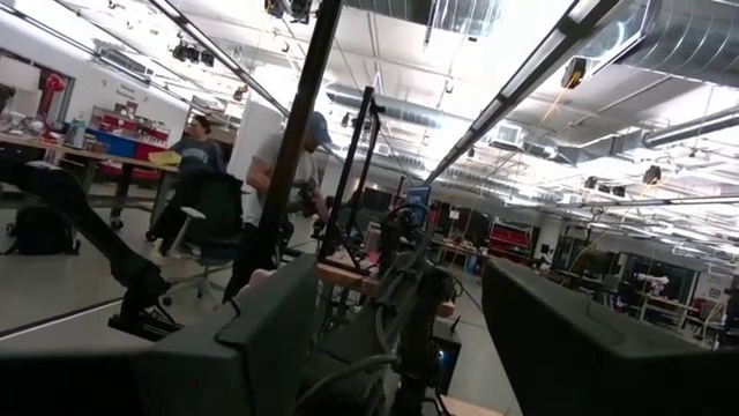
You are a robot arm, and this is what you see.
(1) What's nearer the camera in this picture, the spot at pixel (72, 327) or the spot at pixel (546, 165)?
Solution: the spot at pixel (72, 327)
(2) What's the camera's distance to the spot at pixel (158, 51)? Measure in m.
Solution: About 5.26 m.
(3) Range to the spot at pixel (102, 321)? Measure in m.
Solution: About 2.53 m from the camera.
(4) If you stretched a string from the spot at pixel (371, 277) straight to the spot at pixel (198, 287), how long would it be? Measure in m.
Solution: It's about 2.28 m.
(5) camera to the spot at pixel (371, 277) distance pls
Measure in m.
Solution: 2.05 m.
